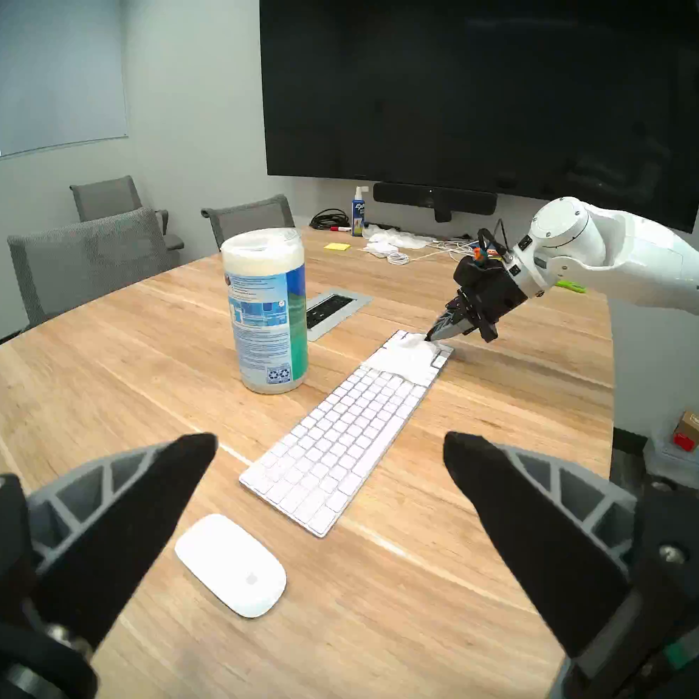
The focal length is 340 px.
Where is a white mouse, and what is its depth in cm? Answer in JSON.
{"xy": [223, 557], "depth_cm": 28.4}
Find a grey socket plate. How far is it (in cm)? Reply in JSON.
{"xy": [321, 328], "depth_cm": 67.9}
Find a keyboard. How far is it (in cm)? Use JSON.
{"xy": [317, 467], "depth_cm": 38.3}
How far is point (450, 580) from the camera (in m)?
0.283
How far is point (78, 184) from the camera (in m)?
1.990
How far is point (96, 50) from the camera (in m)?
1.713
